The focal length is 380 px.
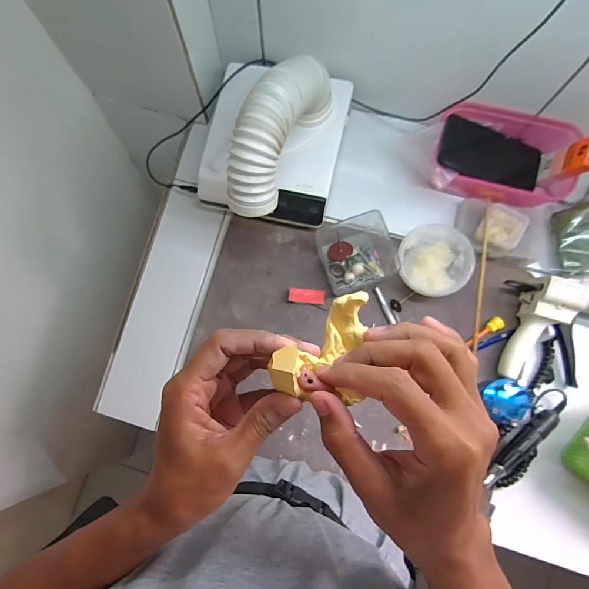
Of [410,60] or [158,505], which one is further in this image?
[410,60]

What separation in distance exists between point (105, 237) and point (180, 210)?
27.6 cm

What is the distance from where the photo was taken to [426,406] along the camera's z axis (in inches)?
7.22

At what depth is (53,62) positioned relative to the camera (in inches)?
23.65

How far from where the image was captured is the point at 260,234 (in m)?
0.61

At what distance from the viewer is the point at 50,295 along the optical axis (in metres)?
0.70

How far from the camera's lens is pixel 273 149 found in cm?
44.5

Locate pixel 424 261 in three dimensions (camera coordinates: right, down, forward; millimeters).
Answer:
(189, -43, 592)

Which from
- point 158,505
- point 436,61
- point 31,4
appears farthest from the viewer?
point 436,61

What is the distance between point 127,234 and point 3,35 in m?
0.38

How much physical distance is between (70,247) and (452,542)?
0.78 metres

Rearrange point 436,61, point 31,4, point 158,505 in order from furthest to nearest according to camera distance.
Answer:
1. point 436,61
2. point 31,4
3. point 158,505

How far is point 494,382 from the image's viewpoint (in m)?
0.54

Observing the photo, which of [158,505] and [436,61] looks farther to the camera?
[436,61]

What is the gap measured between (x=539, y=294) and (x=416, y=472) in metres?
0.47

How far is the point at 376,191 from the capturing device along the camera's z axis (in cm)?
70.4

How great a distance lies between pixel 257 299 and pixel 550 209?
455 millimetres

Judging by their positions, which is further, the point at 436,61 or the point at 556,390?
the point at 436,61

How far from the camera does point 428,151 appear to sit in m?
0.60

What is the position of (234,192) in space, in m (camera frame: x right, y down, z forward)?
(-0.073, -0.117, 0.463)

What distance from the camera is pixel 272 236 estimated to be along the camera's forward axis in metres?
0.62

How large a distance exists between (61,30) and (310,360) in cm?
63.6

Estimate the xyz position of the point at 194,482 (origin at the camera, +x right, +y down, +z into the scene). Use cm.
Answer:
(-5.9, 11.1, 20.7)
